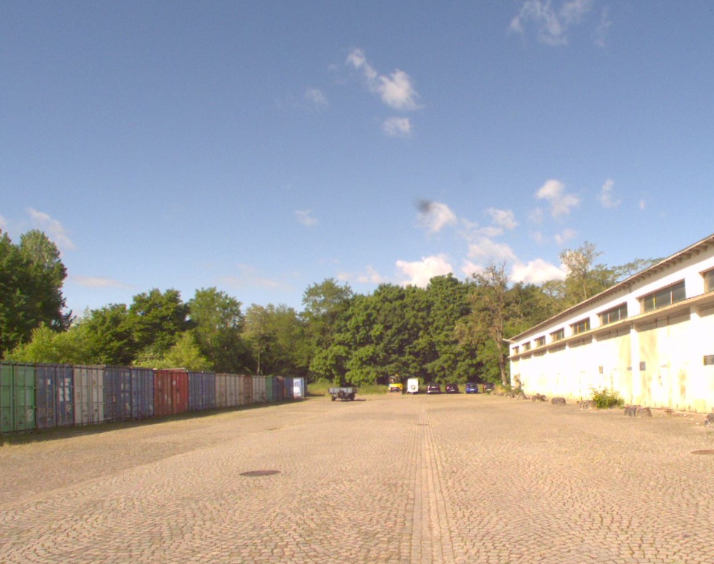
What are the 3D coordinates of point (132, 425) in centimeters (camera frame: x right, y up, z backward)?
(-1070, -700, -2925)

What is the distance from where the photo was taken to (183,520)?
7057 millimetres

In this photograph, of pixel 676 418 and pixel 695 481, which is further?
pixel 676 418

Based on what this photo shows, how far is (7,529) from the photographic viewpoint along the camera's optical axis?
7.07 meters

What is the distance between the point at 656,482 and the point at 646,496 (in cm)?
104

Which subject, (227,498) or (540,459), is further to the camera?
(540,459)

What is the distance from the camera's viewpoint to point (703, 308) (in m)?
19.3

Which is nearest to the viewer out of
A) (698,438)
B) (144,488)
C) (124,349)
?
(144,488)

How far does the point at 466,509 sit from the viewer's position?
21.9 feet

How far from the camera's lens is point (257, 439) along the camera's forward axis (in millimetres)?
19796

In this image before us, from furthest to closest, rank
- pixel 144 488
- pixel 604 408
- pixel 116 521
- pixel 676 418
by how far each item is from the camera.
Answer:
pixel 604 408, pixel 676 418, pixel 144 488, pixel 116 521

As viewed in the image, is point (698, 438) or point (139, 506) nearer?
point (139, 506)

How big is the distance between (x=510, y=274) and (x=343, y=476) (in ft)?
182

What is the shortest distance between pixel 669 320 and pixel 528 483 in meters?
17.0

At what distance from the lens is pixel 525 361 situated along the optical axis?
175 ft

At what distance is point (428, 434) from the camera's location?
18826 millimetres

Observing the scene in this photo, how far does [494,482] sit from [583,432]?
7.78m

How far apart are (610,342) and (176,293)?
195 ft

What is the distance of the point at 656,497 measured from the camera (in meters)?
6.50

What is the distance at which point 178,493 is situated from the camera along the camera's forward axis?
911 cm

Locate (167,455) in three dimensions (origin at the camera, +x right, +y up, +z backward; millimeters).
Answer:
(-4868, -4515, -15566)

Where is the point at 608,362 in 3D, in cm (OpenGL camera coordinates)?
(1311, -412, -2942)

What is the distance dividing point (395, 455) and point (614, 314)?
20.0 m
